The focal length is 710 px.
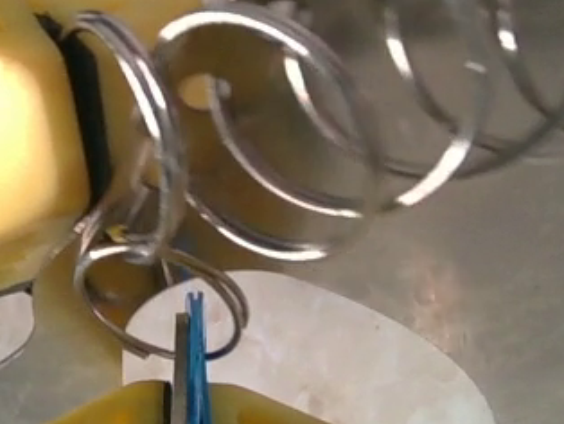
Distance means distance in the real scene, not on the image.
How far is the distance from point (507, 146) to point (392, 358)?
0.281ft

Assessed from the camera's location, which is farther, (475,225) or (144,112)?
(475,225)

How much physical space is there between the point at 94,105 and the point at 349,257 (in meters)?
0.25

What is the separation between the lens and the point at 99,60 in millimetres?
63

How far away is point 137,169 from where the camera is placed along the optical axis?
67mm

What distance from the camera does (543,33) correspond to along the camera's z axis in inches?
10.92

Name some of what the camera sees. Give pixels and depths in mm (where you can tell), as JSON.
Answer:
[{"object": "key", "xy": [196, 376], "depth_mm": 89}, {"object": "small ring", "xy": [149, 268]}]

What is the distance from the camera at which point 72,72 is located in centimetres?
6.4

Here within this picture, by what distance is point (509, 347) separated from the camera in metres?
0.23

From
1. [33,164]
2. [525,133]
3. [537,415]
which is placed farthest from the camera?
[525,133]

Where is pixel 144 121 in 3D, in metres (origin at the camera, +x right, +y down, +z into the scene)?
(-0.013, -0.009, 0.067)

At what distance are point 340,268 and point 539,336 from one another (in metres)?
0.10

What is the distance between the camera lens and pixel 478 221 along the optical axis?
0.26m

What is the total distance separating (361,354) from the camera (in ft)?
0.90

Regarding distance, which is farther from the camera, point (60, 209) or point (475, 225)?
point (475, 225)

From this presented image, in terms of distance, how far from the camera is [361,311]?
0.28 m

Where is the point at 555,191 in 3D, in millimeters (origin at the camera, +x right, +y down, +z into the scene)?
(89, -7, 246)
